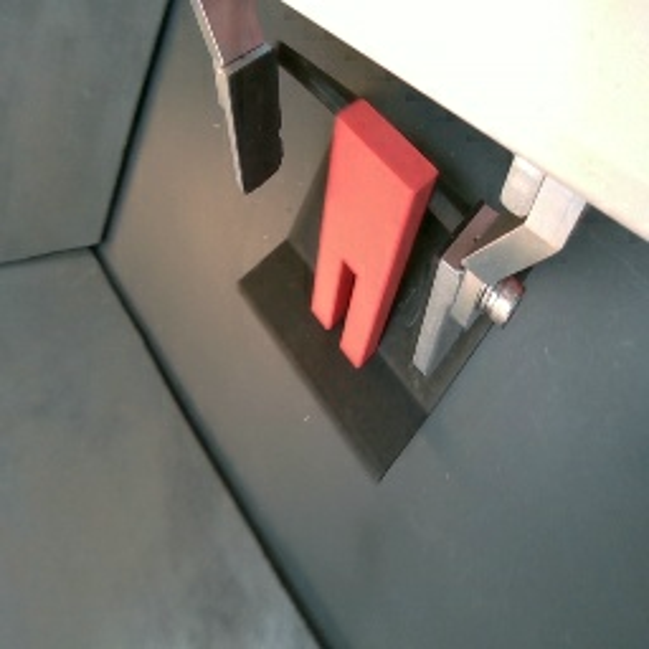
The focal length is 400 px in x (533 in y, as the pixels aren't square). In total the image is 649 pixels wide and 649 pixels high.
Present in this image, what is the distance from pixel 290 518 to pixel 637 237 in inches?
9.32

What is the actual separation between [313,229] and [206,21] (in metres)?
0.124

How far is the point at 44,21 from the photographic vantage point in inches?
11.52

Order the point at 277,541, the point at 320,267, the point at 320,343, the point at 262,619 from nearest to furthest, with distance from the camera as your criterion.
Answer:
the point at 320,267, the point at 320,343, the point at 262,619, the point at 277,541

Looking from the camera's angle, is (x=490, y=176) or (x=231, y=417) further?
(x=231, y=417)

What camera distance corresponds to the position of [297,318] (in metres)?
0.234

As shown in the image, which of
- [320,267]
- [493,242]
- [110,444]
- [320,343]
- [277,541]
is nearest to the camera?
[493,242]

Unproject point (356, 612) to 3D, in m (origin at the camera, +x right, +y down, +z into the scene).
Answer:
(0.026, 0.144, 0.262)

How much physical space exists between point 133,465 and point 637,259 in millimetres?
333

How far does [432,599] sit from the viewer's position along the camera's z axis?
0.233 m

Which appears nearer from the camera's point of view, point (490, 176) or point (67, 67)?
point (490, 176)

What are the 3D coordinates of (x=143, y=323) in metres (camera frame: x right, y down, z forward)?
(-0.156, -0.001, 0.355)

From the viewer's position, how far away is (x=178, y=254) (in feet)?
1.056

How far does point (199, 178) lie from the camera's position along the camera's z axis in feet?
0.990

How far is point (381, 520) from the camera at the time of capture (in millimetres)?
246

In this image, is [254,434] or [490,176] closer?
[490,176]

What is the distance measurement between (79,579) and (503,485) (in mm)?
291

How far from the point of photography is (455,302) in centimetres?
10.4

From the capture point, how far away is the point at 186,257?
1.040 feet

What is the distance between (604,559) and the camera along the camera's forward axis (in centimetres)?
18.4

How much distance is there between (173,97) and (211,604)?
28.7cm

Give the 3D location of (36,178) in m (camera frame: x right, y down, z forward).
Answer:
(-0.244, -0.095, 0.341)

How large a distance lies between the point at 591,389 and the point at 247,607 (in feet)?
0.778
